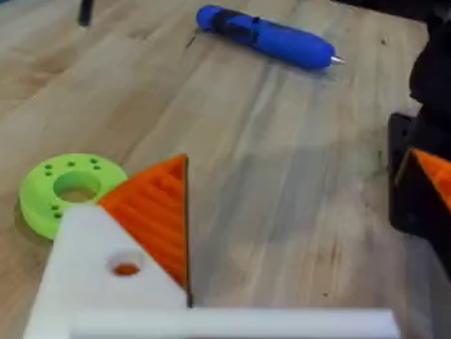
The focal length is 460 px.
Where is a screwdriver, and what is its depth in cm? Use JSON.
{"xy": [286, 42], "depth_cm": 62.3}
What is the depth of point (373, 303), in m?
0.346
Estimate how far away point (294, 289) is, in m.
0.346
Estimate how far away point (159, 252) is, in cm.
14.3
